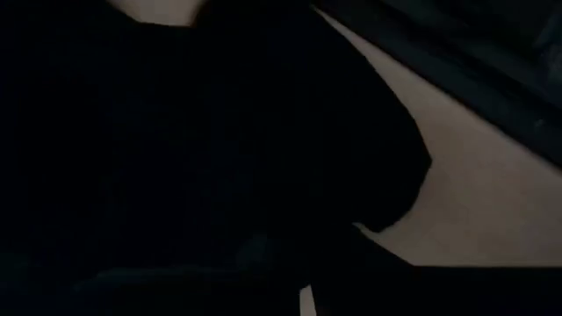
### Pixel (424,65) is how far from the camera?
10.3 centimeters

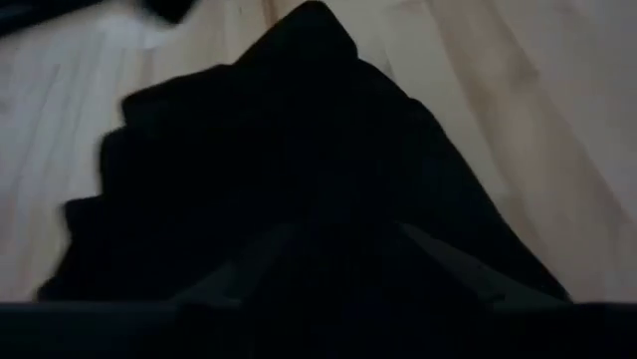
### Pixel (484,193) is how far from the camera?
19.2 centimeters

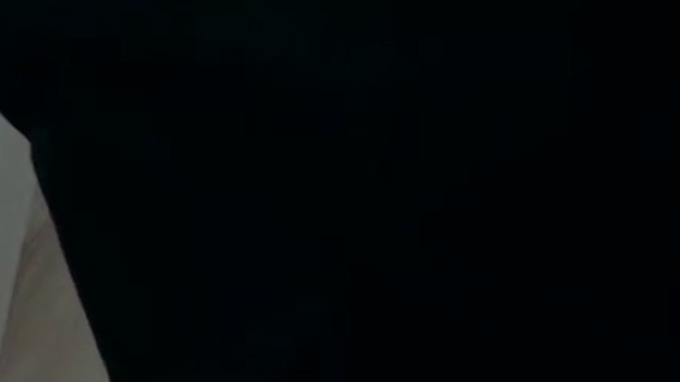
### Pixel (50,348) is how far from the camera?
14.0 centimeters

